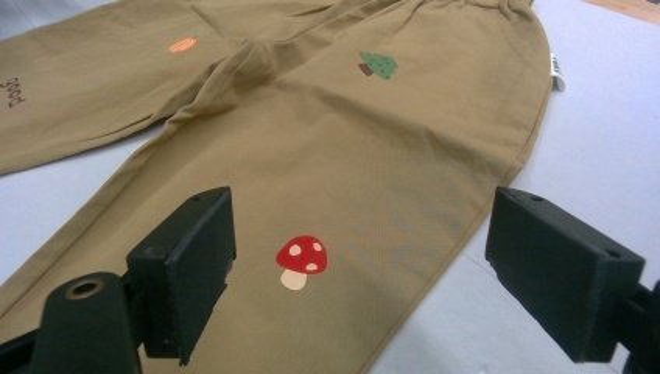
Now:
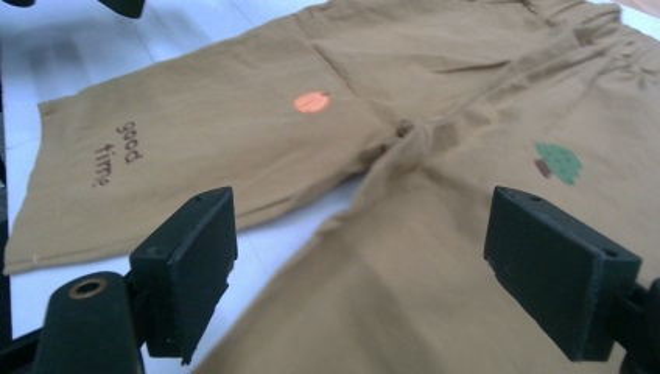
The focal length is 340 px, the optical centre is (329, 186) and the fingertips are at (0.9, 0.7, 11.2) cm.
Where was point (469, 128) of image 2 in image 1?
[311, 49]
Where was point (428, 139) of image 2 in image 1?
[269, 54]
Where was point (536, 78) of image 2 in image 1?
[372, 11]
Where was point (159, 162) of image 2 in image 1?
[41, 102]
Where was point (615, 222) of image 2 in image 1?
[416, 99]
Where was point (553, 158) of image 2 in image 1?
[376, 63]
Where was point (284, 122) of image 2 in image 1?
[157, 62]
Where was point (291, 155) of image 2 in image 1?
[162, 83]
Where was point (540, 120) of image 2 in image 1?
[367, 37]
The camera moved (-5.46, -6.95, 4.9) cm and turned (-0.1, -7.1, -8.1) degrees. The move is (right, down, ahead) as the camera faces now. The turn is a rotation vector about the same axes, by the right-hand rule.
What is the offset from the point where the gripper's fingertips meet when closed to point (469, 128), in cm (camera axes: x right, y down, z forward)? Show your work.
Same point in image 1: (311, 49)
Lens distortion: small
Without the rotation = (311, 49) rotated by (0.1, 7.1, 8.1) degrees = (373, 49)
Shift in x = 373 − 469 = -96 px
Pixels from centre = 373 − 329 = 44 px
Depth = (focal length × move right − pixels from centre × move ahead) ÷ shift = (340 × (-5.46) − 44 × 4.9) ÷ (-96) = (-1856.4 − 215.6) ÷ (-96) = -2072 ÷ (-96) = 21.6 cm
Right of the camera = (x − centre x) × depth ÷ focal length = (469 − 329) × 21.6 ÷ 340 = 8.9 cm
Down from the camera = (y − centre y) × depth ÷ focal length = (128 − 186) × 21.6 ÷ 340 = -3.7 cm
From the fingertips = (right, down, depth) − fingertips = (8.9, -3.7, 21.6) − (0.9, 0.7, 11.2) = (8.0, -4.4, 10.4) cm
Would closing now pinch that exact spot? no
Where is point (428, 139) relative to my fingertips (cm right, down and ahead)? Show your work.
Same point in image 1: (269, 54)
Lens distortion: small
Without the rotation = (269, 54) rotated by (0.1, 7.1, 8.1) degrees = (331, 51)
Shift in x = 331 − 428 = -97 px
Pixels from centre = 331 − 329 = 2 px
Depth = (focal length × move right − pixels from centre × move ahead) ÷ shift = (340 × (-5.46) − 2 × 4.9) ÷ (-97) = (-1856.4 − 9.8) ÷ (-97) = -1866.2 ÷ (-97) = 19.2 cm
Right of the camera = (x − centre x) × depth ÷ focal length = (428 − 329) × 19.2 ÷ 340 = 5.6 cm
Down from the camera = (y − centre y) × depth ÷ focal length = (139 − 186) × 19.2 ÷ 340 = -2.7 cm
From the fingertips = (right, down, depth) − fingertips = (5.6, -2.7, 19.2) − (0.9, 0.7, 11.2) = (4.7, -3.4, 8.0) cm
Would closing now pinch that exact spot? no
